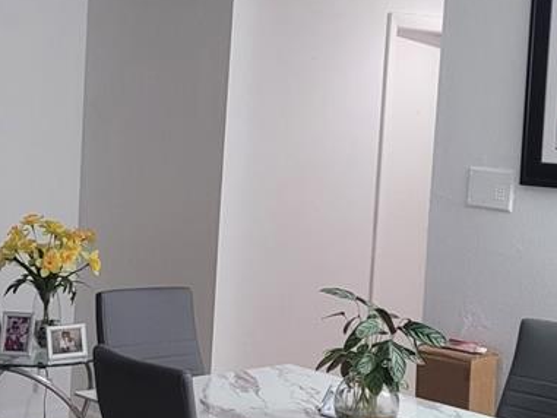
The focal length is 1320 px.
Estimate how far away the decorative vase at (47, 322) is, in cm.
567.6
